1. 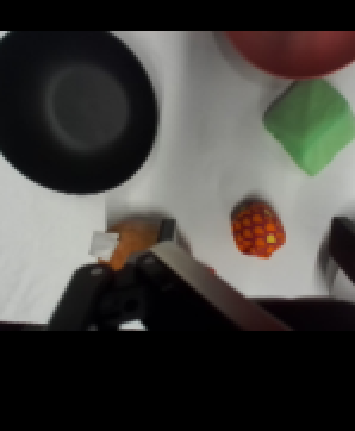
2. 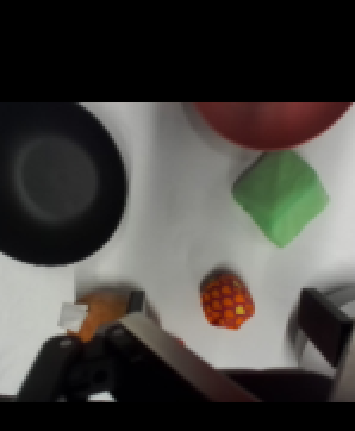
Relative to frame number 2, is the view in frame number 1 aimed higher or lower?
Lower

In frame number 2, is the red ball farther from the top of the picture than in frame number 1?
Yes

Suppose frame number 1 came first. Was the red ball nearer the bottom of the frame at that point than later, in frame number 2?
No

